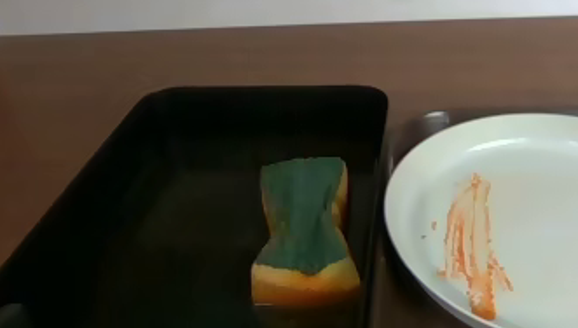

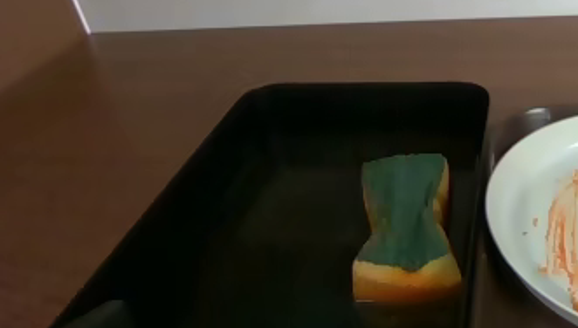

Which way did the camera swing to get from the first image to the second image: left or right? left
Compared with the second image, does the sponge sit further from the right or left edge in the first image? right
